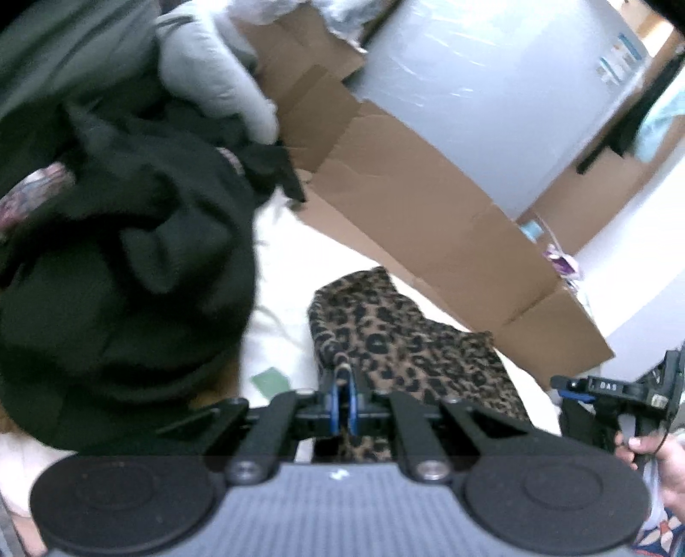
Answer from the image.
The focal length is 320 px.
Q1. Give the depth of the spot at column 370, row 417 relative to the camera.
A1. 9.7 centimeters

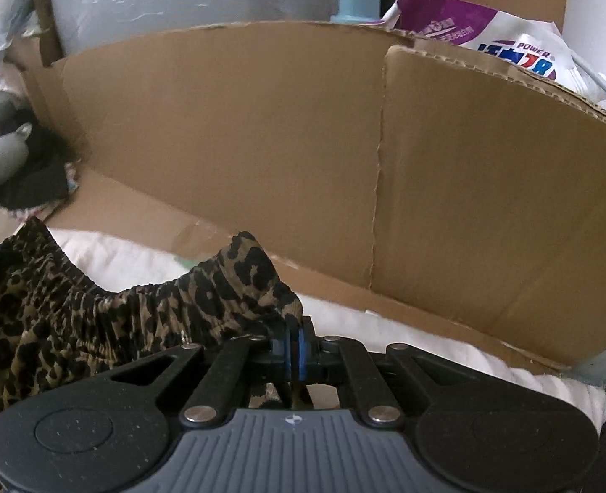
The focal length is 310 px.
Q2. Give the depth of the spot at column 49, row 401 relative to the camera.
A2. 4.8 centimeters

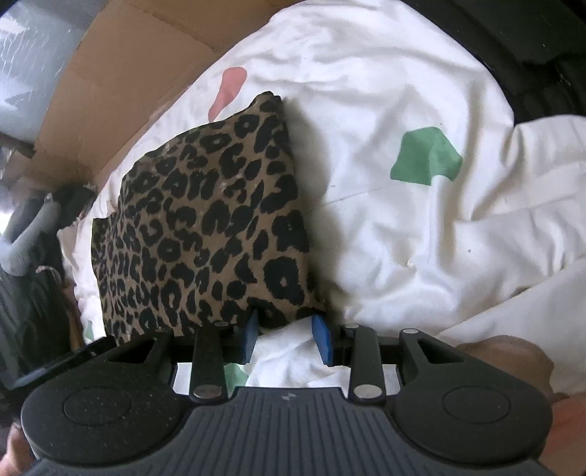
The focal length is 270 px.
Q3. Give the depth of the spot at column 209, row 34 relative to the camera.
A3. 27.1 centimeters

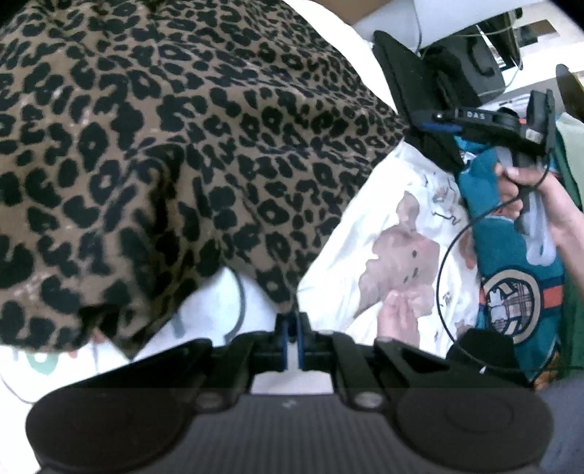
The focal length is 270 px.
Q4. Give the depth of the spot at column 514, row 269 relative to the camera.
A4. 40.4 centimeters

